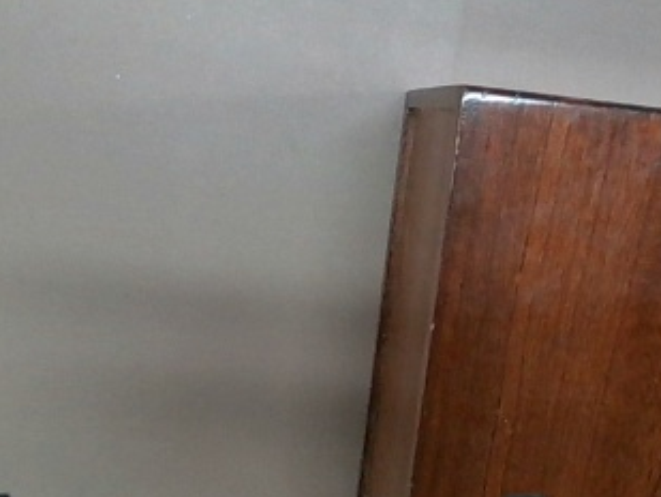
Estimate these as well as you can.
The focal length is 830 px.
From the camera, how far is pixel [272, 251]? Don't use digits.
twenty-three inches

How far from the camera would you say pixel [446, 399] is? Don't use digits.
sixteen inches

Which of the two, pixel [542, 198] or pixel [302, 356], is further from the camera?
pixel [302, 356]

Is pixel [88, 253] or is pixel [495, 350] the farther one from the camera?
pixel [88, 253]

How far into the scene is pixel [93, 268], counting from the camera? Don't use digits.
twenty-three inches

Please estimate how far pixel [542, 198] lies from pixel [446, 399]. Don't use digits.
four inches

